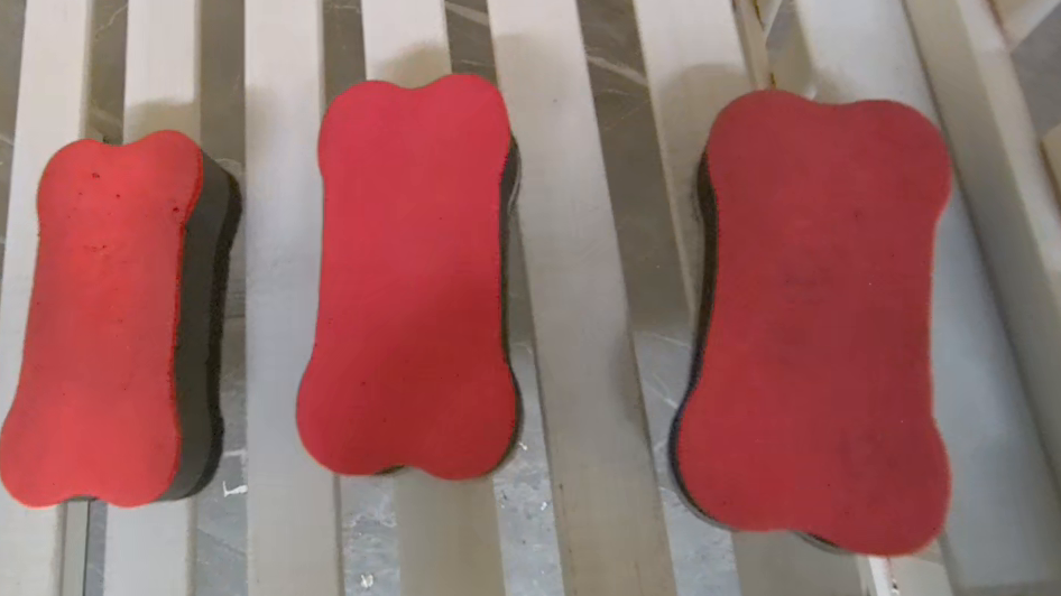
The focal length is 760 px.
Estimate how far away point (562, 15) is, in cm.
16.9
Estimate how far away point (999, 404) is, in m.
0.13
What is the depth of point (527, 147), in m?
0.16
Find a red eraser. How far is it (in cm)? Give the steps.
Pixel: (412, 394)
Edge pixels: (408, 89), (408, 466)
Span in pixels = 466 − 89 = 377 px
Physical span ≈ 6.6 cm
Distance from the camera = focal length × physical span / span in pixels = 760 × 6.6 / 377 = 13.3 cm
